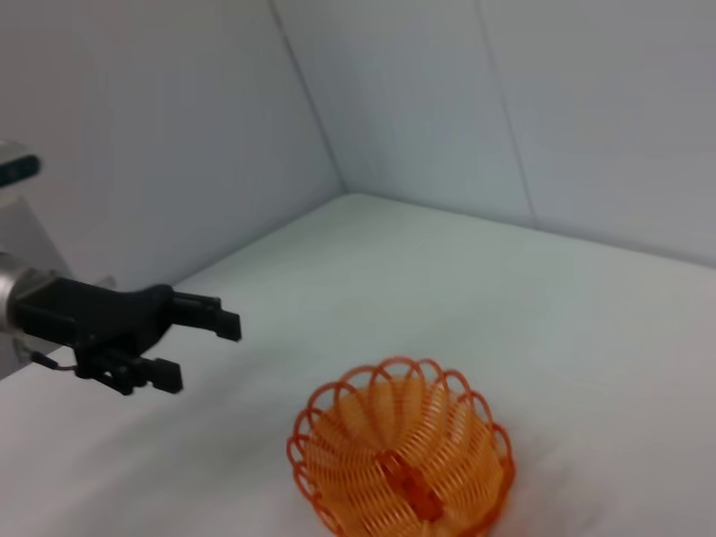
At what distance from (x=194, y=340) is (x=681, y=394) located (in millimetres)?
523

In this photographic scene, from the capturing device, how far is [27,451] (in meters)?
0.683

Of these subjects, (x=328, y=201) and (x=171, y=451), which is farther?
(x=328, y=201)

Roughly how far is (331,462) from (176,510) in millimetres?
136

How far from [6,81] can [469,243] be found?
581mm

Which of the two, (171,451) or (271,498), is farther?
(171,451)

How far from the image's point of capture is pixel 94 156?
0.885m

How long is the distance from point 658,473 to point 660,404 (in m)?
0.060

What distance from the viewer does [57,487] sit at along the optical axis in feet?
1.990

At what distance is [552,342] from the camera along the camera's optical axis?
53.9 cm

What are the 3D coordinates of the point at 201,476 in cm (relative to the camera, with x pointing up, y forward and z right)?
(-16.5, 54.6, -13.1)

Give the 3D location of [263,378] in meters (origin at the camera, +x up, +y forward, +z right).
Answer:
(-0.104, 0.647, -0.097)

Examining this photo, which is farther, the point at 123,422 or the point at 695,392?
the point at 123,422

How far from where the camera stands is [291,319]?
0.739 metres

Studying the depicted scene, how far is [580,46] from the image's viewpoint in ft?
1.839

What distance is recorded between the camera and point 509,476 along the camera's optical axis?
16.55 inches

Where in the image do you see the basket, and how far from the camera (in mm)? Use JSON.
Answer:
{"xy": [401, 459], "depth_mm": 461}

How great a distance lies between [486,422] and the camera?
0.482 metres
